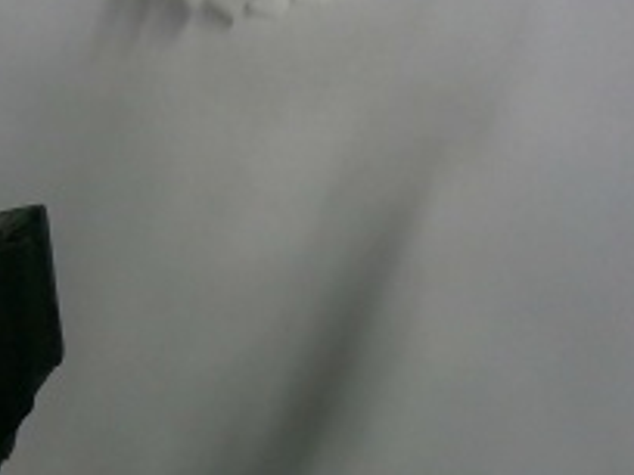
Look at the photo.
1. Give the depth of the spot at x=610, y=35 relative to the camera.
18.1 cm
2. How much distance lies between the spot at x=610, y=35 and the spot at x=334, y=23, point to point?
7.6 cm
3. Give the 3D distance separating the spot at x=309, y=349 and the spot at x=514, y=256.
6.0 cm
4. What's the depth of the spot at x=306, y=128 in this frame?
17.6 cm
5. Distance of the spot at x=334, y=23 from the lens?
17.6 cm
6. What's the camera's distance to the spot at x=514, y=256?
18.1 cm
